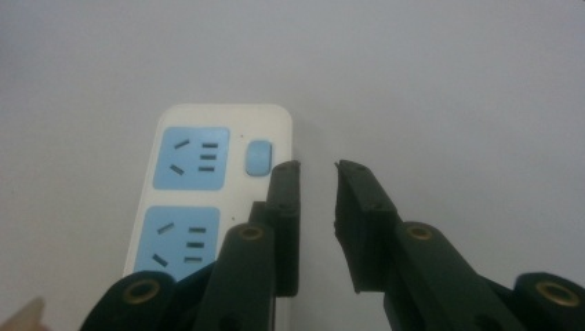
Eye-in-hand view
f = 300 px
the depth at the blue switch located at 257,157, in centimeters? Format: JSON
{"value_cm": 13.8}
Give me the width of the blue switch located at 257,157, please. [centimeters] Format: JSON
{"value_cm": 1.2}
